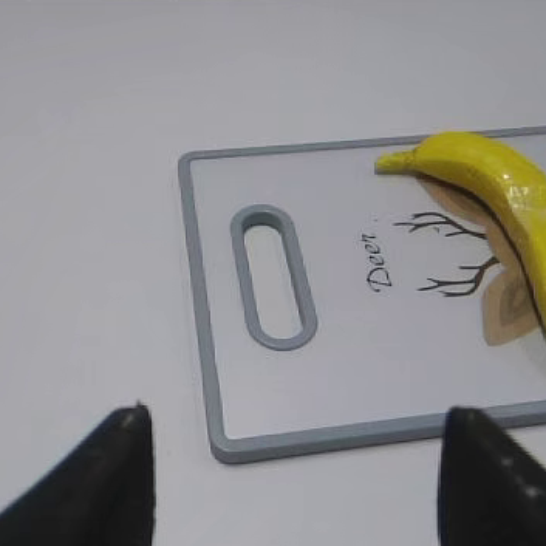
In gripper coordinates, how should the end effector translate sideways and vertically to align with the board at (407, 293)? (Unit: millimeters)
The alignment correction needed for the board at (407, 293) in the tool frame is 70 mm to the right and 100 mm down.
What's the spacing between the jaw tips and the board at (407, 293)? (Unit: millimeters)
Right now, the board at (407, 293) is 333 mm from the gripper tips.
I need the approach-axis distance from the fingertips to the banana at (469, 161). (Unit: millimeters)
Depth-wise, along the approach, the banana at (469, 161) lies in front of the fingers by 373 mm.
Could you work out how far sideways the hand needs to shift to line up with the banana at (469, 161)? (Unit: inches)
The lateral move that lines the hand up with the banana at (469, 161) is 4.5 in to the right.
